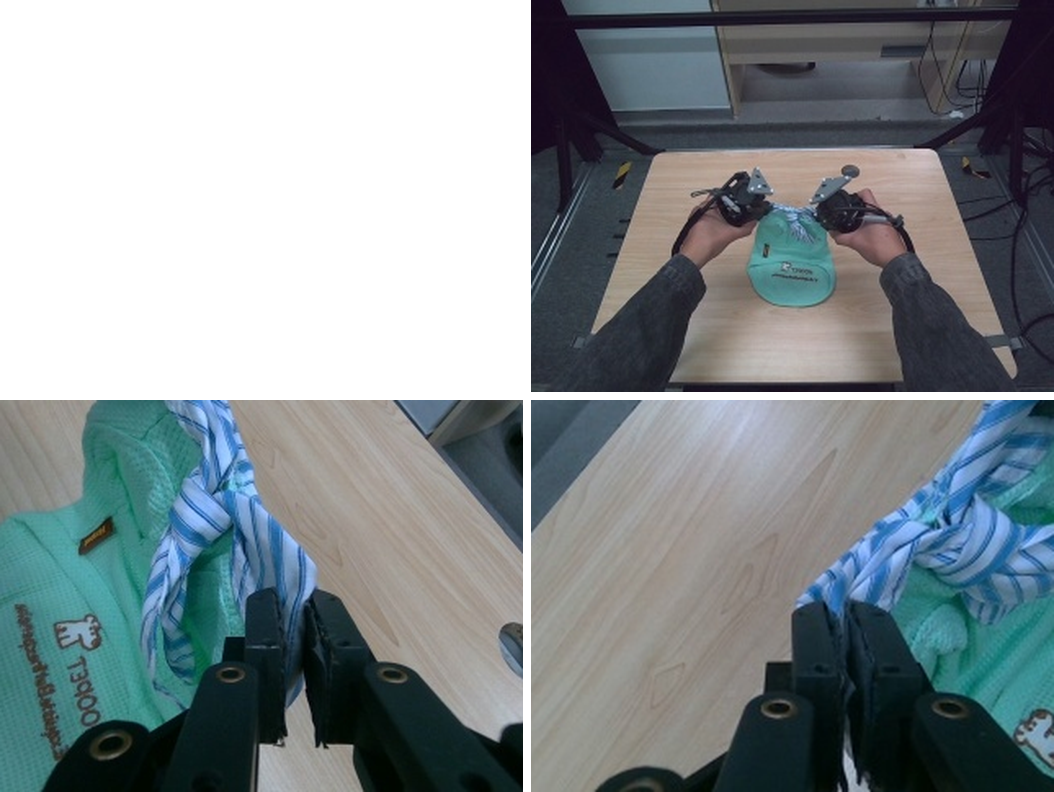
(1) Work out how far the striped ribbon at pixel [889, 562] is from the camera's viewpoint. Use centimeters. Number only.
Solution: 9.5
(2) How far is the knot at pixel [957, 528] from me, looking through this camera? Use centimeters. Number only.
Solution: 10.1
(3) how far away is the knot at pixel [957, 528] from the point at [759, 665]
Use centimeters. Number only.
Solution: 16.6
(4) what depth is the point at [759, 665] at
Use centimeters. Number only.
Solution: 24.6
